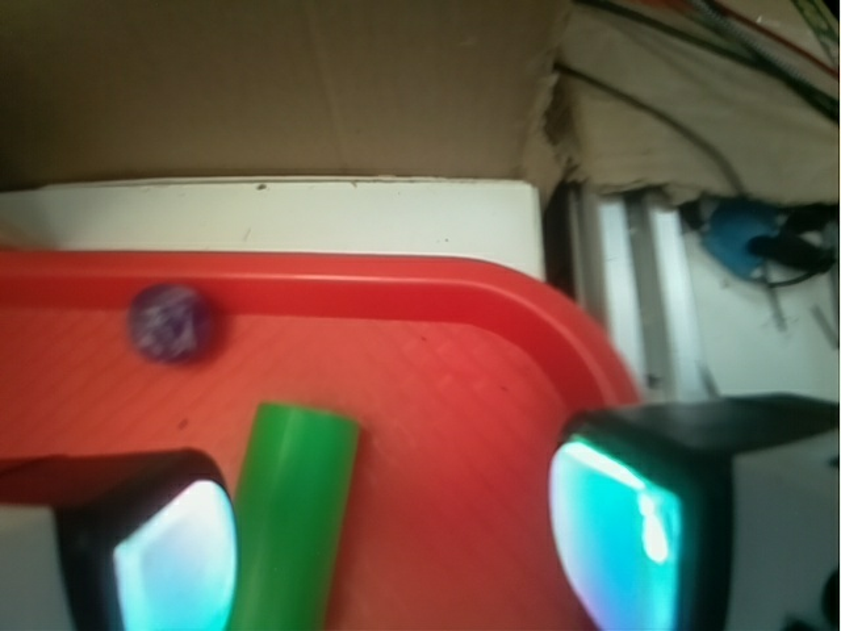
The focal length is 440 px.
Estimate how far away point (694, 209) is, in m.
0.170
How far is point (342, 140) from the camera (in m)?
0.161
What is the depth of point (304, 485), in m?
0.108
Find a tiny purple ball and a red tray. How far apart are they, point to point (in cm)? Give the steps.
Tiny purple ball: pixel (171, 327), depth: about 12.9 cm
Red tray: pixel (460, 362), depth: about 14.5 cm
Gap in the image plane: about 9.0 cm
Depth gap = 14.5 - 12.9 = 1.6 cm
Total distance = sqrt(gap in the image plane^2 + depth gap^2) = sqrt(9.0^2 + 1.6^2) = 9.1 cm
